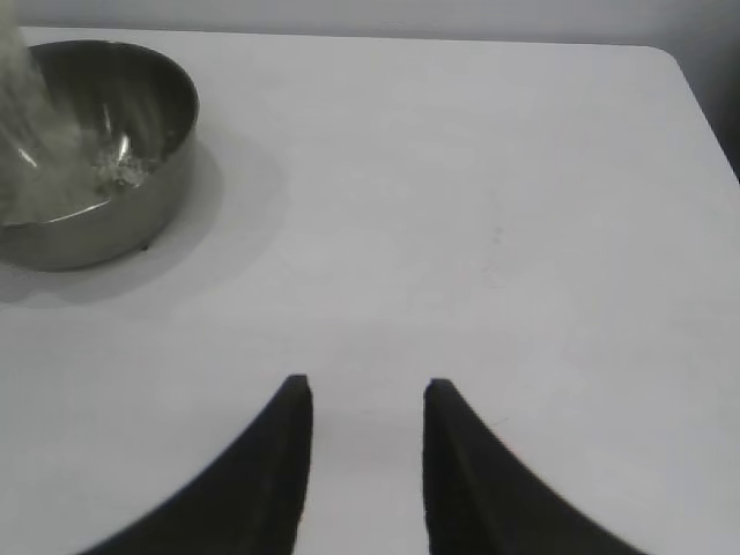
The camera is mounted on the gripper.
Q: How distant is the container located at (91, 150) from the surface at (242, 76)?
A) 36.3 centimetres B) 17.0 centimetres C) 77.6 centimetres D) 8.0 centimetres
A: B)
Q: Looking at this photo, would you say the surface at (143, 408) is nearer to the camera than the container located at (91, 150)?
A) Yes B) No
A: A)
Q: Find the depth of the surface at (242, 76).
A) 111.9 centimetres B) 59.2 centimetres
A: B)
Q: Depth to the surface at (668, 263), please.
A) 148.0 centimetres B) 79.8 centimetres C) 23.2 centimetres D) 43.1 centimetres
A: D)
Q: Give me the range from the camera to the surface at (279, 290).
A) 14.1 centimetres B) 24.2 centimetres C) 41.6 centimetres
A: C)
